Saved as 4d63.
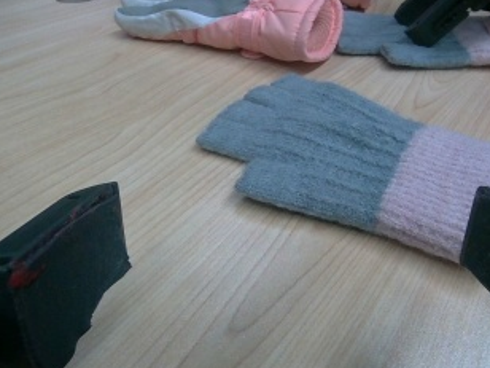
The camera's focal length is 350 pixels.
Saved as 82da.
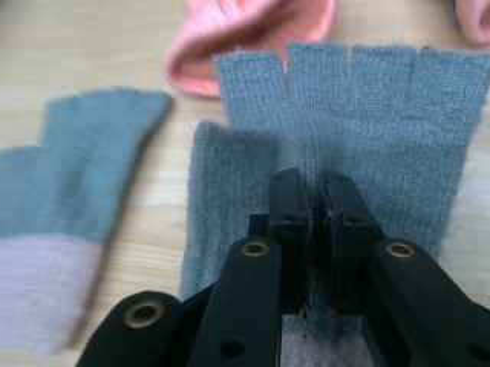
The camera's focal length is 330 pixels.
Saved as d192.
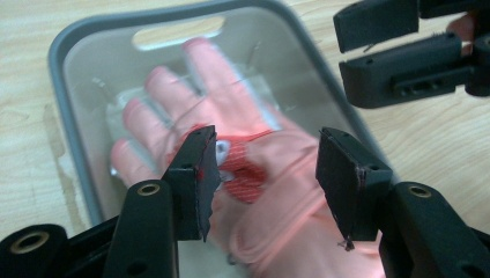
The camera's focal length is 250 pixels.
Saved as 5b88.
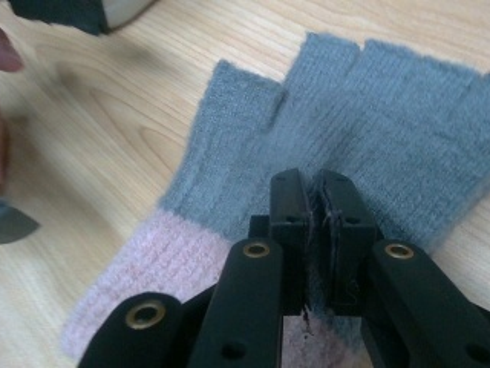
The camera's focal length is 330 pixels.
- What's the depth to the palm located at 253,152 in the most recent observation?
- Approx. 118 mm.
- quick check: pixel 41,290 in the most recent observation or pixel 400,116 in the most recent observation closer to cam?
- Pixel 400,116 in the most recent observation.
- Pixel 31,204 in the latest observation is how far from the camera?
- Approx. 185 mm.
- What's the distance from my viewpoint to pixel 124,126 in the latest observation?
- Approx. 193 mm.
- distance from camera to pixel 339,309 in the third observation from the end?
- Approx. 78 mm.
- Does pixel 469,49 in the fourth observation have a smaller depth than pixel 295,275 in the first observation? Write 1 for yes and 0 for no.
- 0
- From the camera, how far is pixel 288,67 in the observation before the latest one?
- Approx. 245 mm.
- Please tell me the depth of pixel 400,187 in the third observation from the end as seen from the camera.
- Approx. 107 mm.
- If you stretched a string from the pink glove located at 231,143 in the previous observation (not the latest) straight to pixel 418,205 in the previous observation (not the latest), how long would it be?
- Approx. 84 mm.
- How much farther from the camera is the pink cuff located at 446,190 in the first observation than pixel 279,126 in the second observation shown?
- 35 mm.
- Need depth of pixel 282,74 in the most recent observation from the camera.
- Approx. 184 mm.
